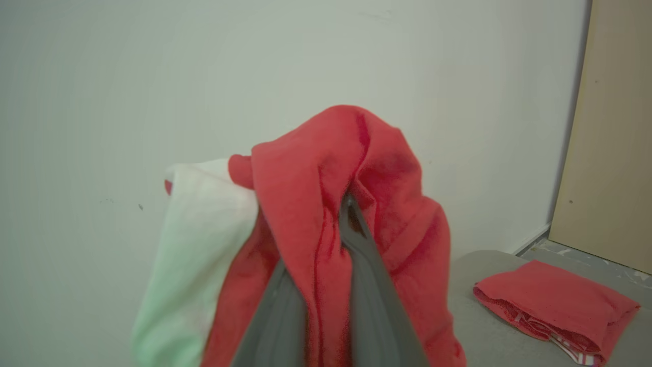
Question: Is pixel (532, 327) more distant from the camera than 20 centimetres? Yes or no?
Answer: Yes.

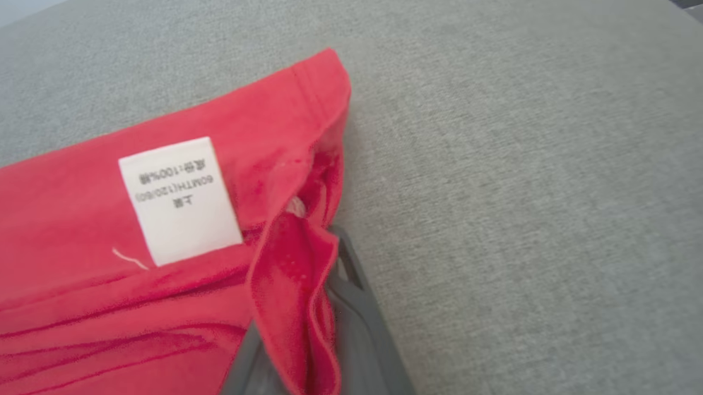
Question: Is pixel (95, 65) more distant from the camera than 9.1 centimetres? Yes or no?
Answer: Yes.

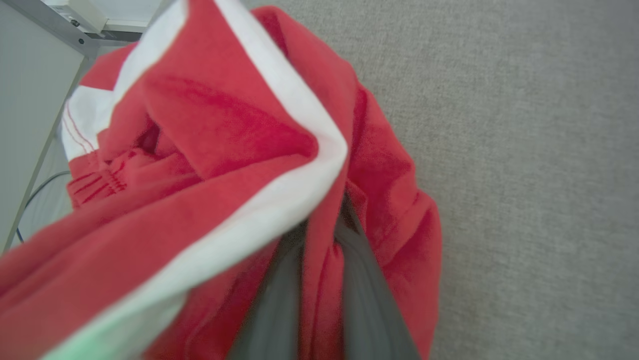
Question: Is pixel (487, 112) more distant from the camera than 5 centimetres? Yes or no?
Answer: Yes.

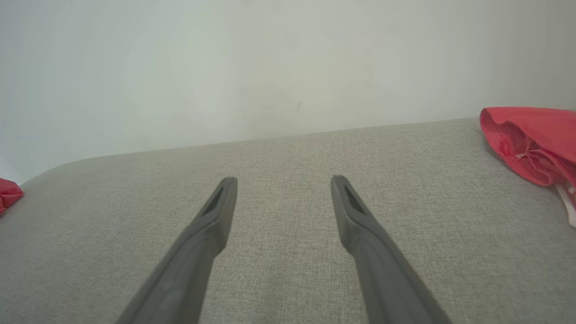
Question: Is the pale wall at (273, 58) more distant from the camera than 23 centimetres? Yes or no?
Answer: Yes.

